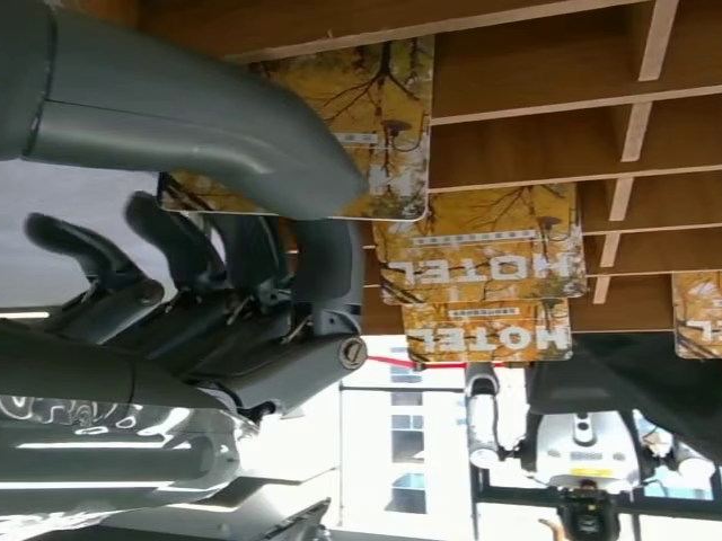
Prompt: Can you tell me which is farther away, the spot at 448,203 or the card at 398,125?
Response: The spot at 448,203

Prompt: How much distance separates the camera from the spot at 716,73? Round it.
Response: 12 cm

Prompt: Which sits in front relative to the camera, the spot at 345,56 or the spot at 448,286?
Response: The spot at 345,56

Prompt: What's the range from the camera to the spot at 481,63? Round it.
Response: 13 cm

